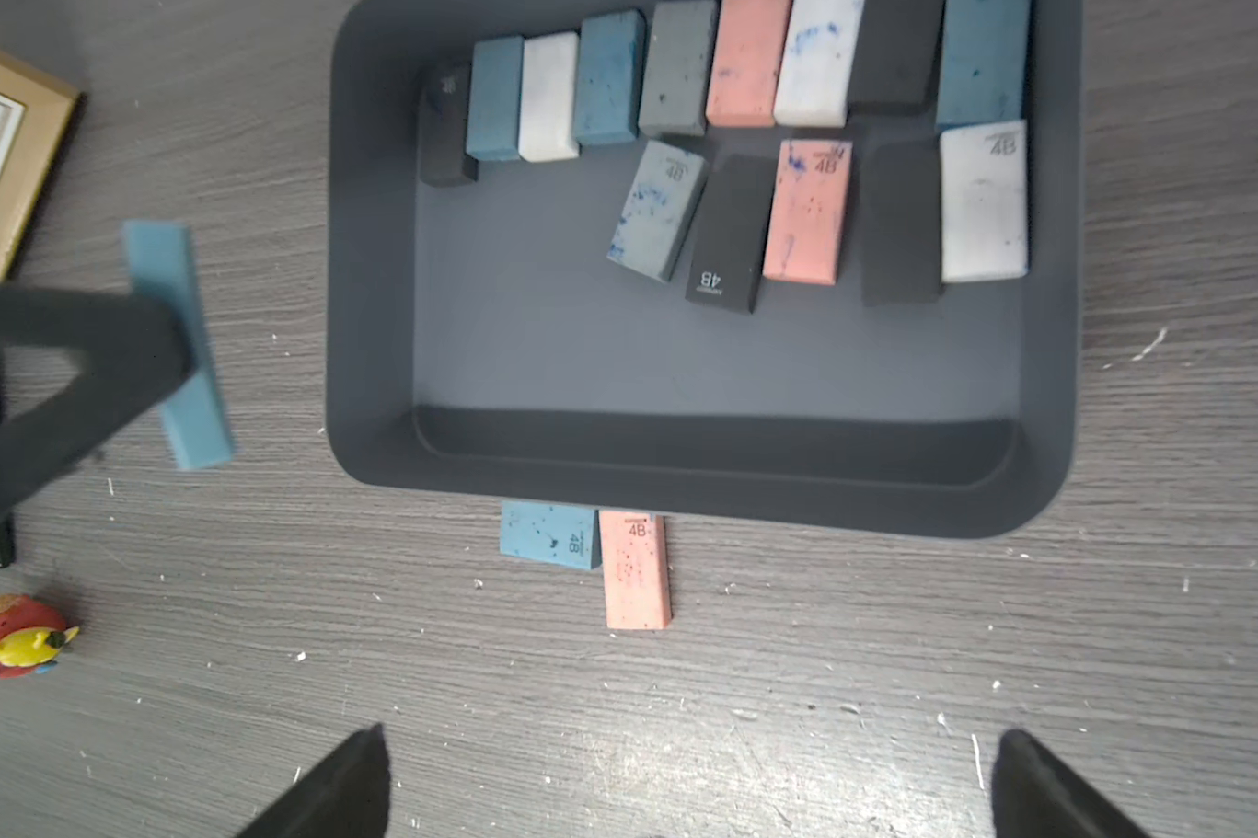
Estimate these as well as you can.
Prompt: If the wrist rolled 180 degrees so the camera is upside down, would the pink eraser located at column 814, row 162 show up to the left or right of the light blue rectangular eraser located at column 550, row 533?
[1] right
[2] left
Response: 2

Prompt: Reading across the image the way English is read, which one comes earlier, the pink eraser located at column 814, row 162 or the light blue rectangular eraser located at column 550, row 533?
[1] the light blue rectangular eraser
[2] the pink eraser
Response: 1

